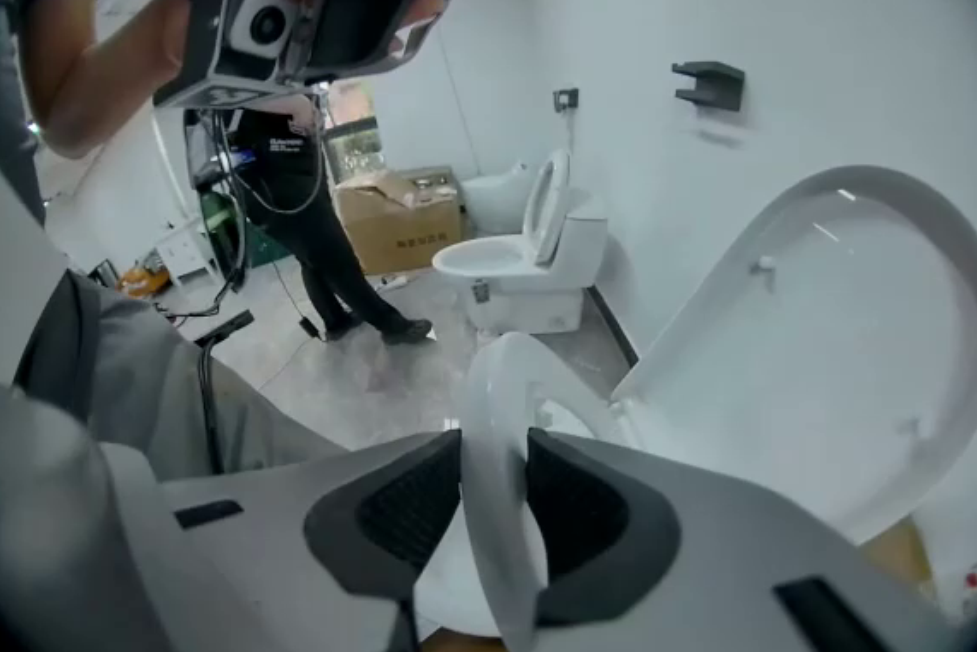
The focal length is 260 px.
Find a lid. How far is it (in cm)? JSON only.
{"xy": [544, 213], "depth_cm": 96.1}
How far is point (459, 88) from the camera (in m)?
1.886
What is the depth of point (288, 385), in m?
1.038
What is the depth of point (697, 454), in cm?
31.5
